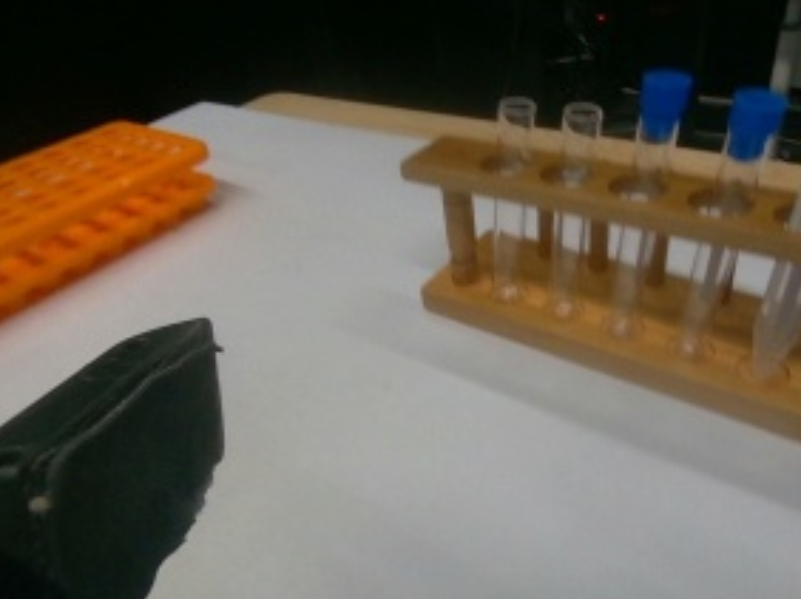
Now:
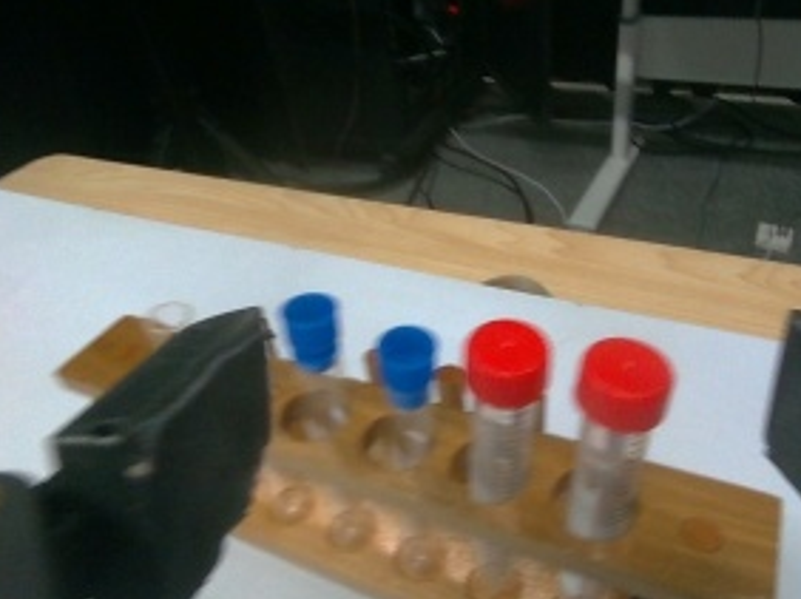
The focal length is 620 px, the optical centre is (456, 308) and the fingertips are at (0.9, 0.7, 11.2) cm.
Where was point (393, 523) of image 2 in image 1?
[661, 324]
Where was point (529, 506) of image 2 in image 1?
out of view
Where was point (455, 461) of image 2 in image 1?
[776, 212]
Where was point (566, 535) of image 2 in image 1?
out of view
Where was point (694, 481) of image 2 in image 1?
out of view
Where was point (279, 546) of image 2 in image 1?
[554, 336]
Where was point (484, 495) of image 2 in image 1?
out of view
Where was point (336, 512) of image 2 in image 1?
[603, 316]
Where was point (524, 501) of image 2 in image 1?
out of view
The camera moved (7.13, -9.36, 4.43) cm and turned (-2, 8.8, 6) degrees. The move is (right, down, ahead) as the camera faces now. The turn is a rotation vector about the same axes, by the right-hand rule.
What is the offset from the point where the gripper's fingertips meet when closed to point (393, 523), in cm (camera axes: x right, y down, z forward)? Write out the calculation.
Match in image 1: (661, 324)
Lens distortion: small
Corrected for the turn = (661, 324) rotated by (2, -8.8, -6) degrees = (559, 286)
Disparity in y = 286 - 523 = -237 px
Pixels from centre = 286 - 308 = -22 px
Depth = (focal length · move down - pixels from centre · move ahead) / disparity = (620 · (-9.36) - (-22) · 4.43) / (-237) = (-5803.2 - (-97.46)) / (-237) = -5705.74 / (-237) = 24.1 cm
Right of the camera = (x - centre x) · depth / focal length = (393 - 456) · 24.1 / 620 = -2.4 cm
Down from the camera = (y - centre y) · depth / focal length = (523 - 308) · 24.1 / 620 = 8.4 cm
From the fingertips = (right, down, depth) - fingertips = (-2.4, 8.4, 24.1) - (0.9, 0.7, 11.2) = (-3.3, 7.7, 12.9) cm
Between the fingers? no
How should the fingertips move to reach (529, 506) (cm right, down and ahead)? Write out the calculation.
Match in image 1: out of view, so can't triangulate
Depth by eye ≈ 16.5 cm
Right of the camera = (x - centre x) · depth / focal length = (529 - 456) · 16.5 / 620 = 1.9 cm
Down from the camera = (y - centre y) · depth / focal length = (506 - 308) · 16.5 / 620 = 5.3 cm
From the fingertips = (right, down, depth) - fingertips = (1.9, 5.3, 16.5) - (0.9, 0.7, 11.2) = (1.0, 4.6, 5.3) cm
Between the fingers? no
